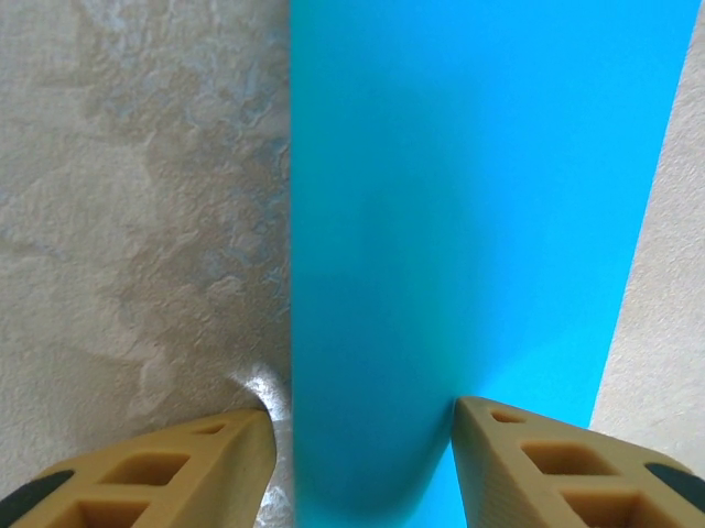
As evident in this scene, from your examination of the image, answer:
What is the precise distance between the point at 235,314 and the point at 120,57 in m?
0.04

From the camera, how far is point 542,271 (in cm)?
9.7

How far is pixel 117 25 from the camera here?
6.0cm

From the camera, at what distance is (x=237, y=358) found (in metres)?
0.08

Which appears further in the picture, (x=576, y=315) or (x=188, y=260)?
(x=576, y=315)

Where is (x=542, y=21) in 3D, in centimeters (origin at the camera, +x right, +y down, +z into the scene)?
(3.5, -4.4, 7.7)

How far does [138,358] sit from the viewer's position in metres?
0.08

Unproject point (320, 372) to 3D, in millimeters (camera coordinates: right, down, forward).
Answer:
(-6, 23, 88)

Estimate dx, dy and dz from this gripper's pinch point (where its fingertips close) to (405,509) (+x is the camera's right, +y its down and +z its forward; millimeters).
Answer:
(14, 29, 15)

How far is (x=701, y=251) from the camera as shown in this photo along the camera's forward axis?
0.11 meters

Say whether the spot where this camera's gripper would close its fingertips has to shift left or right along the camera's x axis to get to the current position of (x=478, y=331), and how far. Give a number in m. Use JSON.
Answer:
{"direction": "right", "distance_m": 0.028}

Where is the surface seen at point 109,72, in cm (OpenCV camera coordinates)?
(-3.5, -2.7, 6.2)

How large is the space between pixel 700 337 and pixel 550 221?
7.2 cm

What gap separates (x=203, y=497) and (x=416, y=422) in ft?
0.17

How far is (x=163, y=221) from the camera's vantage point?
0.07 metres

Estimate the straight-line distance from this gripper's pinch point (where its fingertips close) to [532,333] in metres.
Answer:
0.05

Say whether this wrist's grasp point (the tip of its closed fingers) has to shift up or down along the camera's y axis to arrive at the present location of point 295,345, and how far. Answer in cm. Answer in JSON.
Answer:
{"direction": "up", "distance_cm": 1.8}

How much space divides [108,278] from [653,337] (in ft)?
0.44

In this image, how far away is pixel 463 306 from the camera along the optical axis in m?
0.09

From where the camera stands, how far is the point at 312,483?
0.325 ft

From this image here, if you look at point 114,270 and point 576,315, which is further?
point 576,315

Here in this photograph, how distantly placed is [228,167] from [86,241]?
0.084 ft

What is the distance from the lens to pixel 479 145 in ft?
0.27

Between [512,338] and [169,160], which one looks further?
[512,338]

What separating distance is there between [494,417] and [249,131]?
0.222 feet
